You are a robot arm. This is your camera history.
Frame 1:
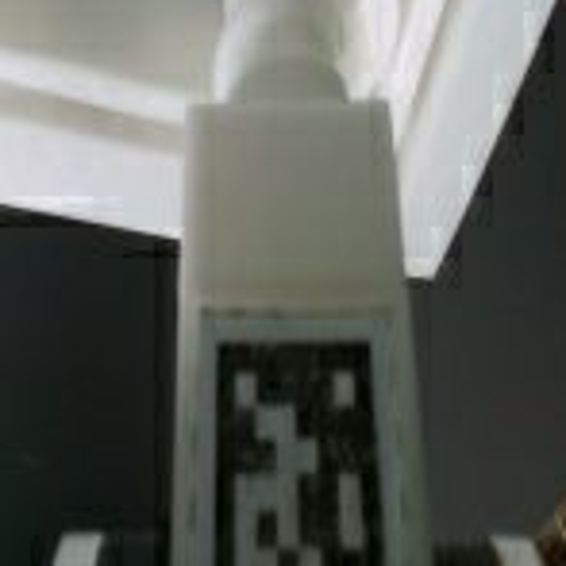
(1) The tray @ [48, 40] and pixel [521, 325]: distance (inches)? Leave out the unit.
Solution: 8.4
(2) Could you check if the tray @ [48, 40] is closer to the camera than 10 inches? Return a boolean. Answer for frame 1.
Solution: True
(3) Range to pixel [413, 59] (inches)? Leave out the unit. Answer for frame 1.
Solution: 6.7
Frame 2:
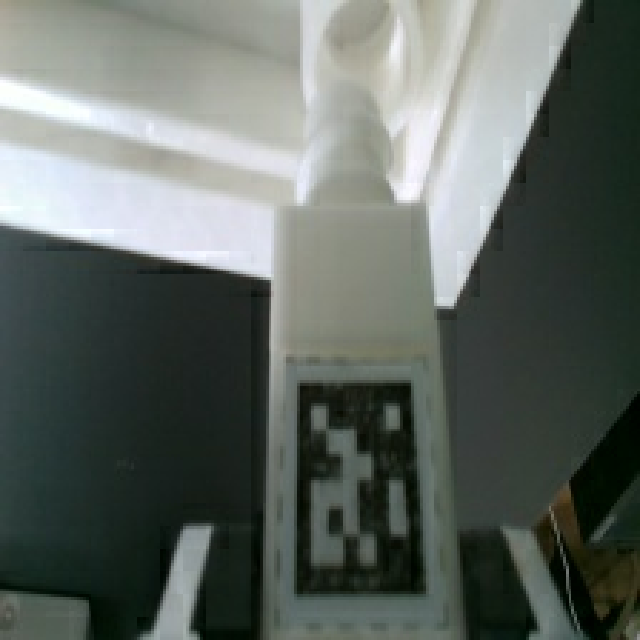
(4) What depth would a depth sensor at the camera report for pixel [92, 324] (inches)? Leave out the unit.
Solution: 8.3
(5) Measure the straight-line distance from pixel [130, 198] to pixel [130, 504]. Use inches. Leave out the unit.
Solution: 7.4
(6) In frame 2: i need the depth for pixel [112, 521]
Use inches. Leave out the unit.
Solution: 11.9
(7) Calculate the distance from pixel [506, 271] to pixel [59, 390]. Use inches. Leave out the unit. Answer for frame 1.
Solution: 8.0
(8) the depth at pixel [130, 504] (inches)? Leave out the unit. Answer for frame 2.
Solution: 11.5
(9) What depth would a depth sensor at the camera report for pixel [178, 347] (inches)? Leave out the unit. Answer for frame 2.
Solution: 8.7
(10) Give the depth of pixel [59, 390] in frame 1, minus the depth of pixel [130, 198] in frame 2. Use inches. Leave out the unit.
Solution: 5.8
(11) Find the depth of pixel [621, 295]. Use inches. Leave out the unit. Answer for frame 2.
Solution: 8.4
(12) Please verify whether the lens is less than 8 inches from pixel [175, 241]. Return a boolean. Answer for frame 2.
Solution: True
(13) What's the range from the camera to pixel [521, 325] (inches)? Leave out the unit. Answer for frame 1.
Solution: 11.0
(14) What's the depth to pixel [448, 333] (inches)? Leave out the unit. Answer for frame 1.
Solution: 11.0
